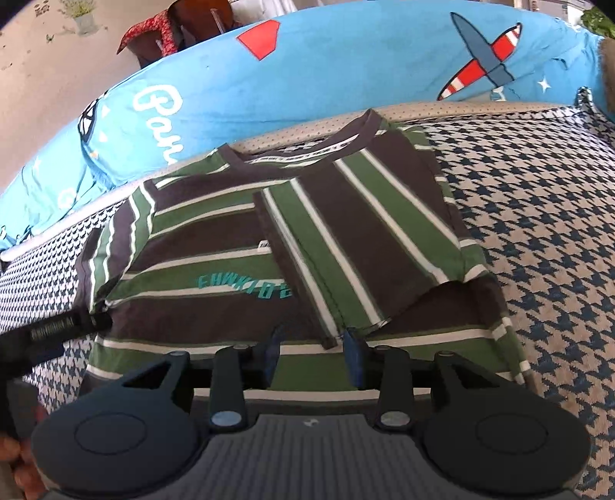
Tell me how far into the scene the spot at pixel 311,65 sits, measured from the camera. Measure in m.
0.306m
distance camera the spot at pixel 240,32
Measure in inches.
11.2in
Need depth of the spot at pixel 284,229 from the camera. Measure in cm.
24.0cm
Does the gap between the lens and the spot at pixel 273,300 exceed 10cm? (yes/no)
Yes
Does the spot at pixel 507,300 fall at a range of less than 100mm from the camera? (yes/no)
No
